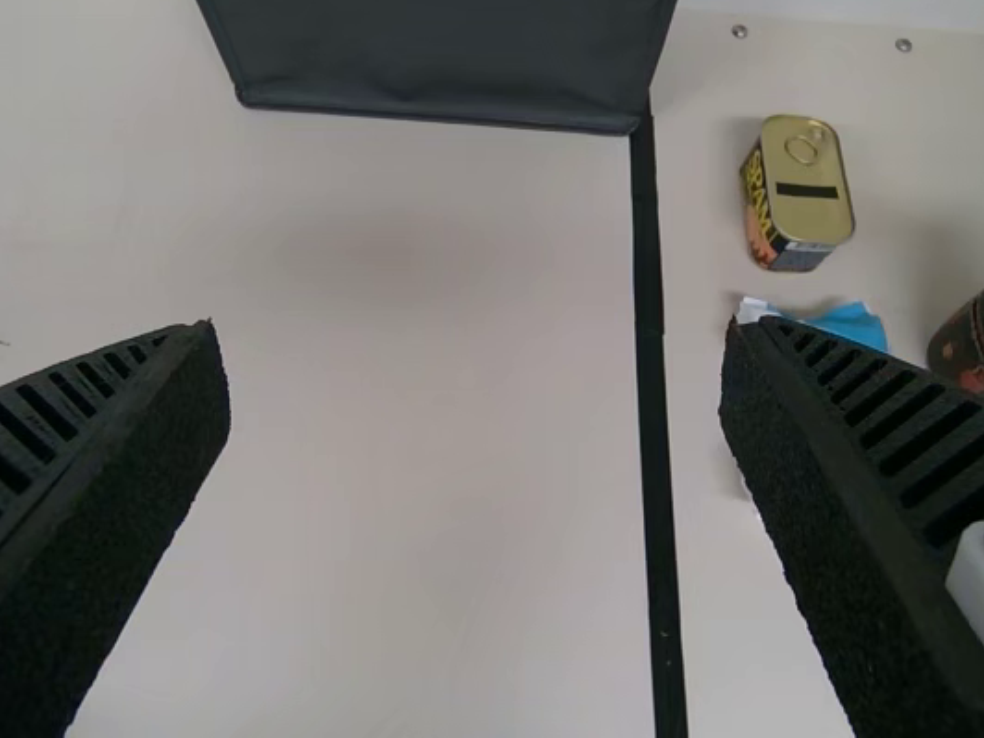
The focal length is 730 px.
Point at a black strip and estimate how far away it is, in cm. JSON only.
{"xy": [646, 228], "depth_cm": 50.6}
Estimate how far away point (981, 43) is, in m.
0.608
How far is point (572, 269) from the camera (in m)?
0.489
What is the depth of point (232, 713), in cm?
36.8
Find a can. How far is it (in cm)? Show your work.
Pixel: (794, 172)
Opposite edges: (788, 116), (804, 270)
Size in pixels = sqrt((804 - 788)^2 + (270 - 116)^2) = 155 px
Real size: about 10.9 cm
Depth = focal length * real size / size in pixels = 730 * 10.9 / 155 = 51.3 cm
